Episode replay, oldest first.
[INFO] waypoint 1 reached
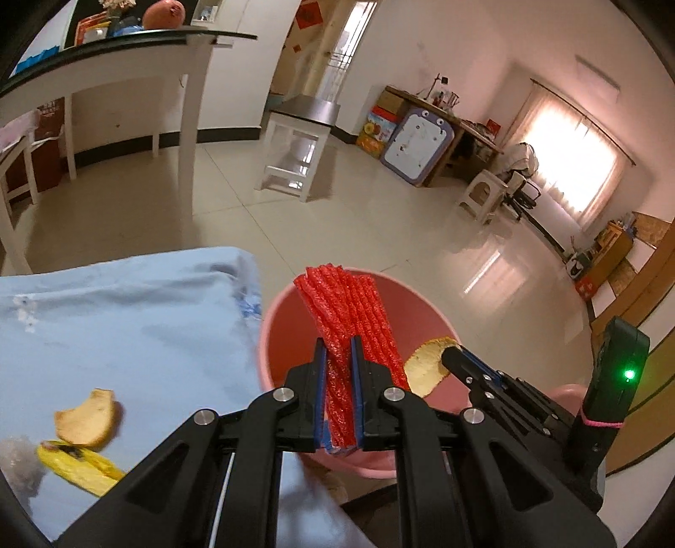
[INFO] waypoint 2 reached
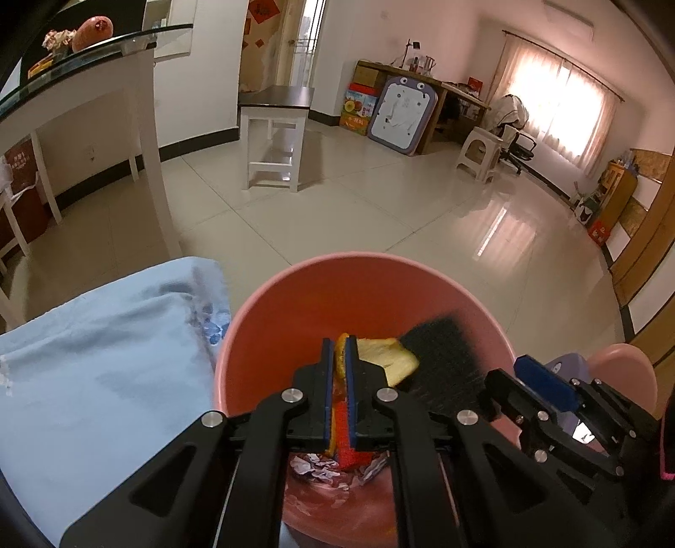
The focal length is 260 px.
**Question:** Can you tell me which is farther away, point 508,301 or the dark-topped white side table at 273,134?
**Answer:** The dark-topped white side table at 273,134 is further.

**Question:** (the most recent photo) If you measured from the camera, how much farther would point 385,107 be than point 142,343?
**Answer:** Point 385,107 is farther by 175.7 centimeters.

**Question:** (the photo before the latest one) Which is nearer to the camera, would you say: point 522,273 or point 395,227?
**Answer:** Point 395,227 is nearer.

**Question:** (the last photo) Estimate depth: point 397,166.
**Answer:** I'd say 175.4 centimeters.

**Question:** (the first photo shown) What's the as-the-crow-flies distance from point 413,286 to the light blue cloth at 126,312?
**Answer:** roughly 112.2 centimeters

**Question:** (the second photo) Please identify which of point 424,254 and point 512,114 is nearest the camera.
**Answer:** Point 424,254 is closer.

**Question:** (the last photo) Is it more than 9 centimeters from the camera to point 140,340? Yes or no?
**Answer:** yes

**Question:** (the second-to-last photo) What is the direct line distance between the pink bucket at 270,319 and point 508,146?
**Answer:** 459.2 centimeters or so.

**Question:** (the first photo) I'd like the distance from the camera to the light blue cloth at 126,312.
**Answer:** 18.5 centimeters, roughly.

